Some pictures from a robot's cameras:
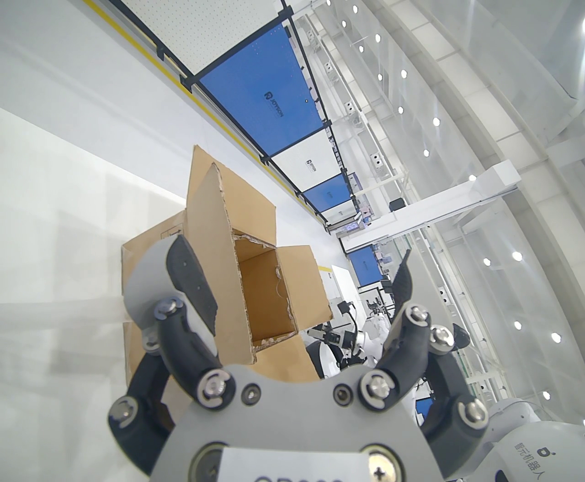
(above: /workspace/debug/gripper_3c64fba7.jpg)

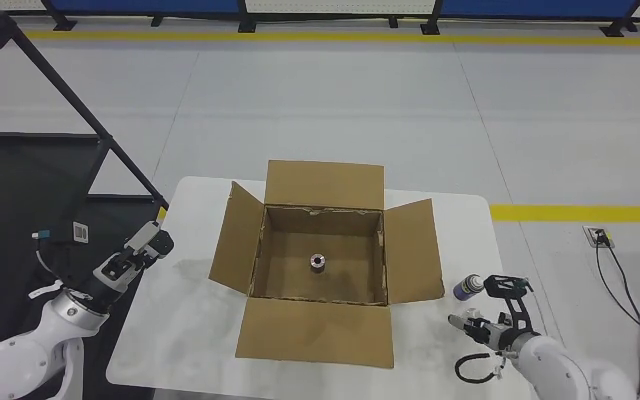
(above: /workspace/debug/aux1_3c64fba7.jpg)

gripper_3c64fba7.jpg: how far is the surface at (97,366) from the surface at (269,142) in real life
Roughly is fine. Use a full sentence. The vector from the surface at (269,142) to the surface at (97,366) has a length of 3.2 m.
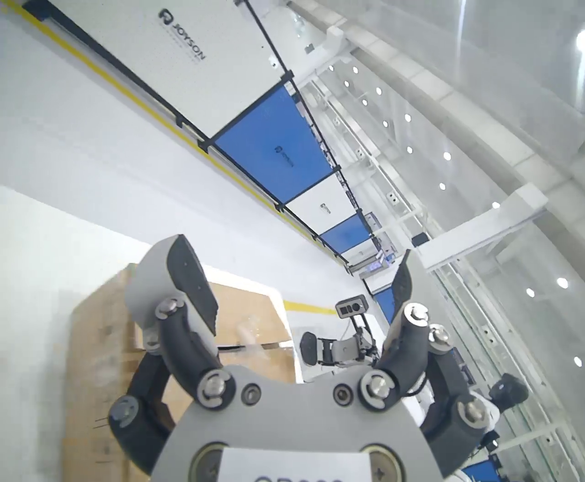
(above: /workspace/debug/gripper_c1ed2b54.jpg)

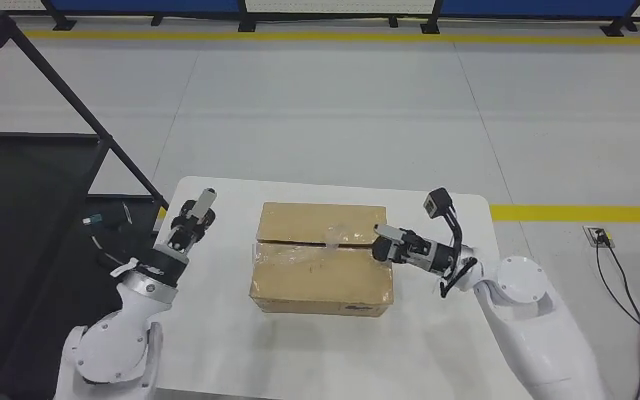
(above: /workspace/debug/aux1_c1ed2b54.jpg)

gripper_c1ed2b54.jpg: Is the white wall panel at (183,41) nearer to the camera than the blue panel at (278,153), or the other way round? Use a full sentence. Weighing the blue panel at (278,153) against the white wall panel at (183,41) for camera distance, the nearer is the white wall panel.
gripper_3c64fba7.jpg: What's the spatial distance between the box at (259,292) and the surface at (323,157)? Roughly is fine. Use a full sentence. The straight-line distance between the box at (259,292) and the surface at (323,157) is 3.5 m.
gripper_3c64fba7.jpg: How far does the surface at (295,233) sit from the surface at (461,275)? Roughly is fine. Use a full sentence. From the surface at (461,275) to the surface at (295,233) it is 7.6 m.
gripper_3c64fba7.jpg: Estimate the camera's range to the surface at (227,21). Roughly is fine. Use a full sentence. The depth at the surface at (227,21) is 1.7 m.
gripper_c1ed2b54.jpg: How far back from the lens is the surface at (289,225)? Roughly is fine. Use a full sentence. From where the picture was taken, the surface at (289,225) is about 3.6 m away.
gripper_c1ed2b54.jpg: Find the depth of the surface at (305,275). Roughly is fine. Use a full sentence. The distance from the camera to the surface at (305,275) is 3.1 m.
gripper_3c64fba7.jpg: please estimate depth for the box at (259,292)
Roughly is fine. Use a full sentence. The camera is separated from the box at (259,292) by 0.6 m.
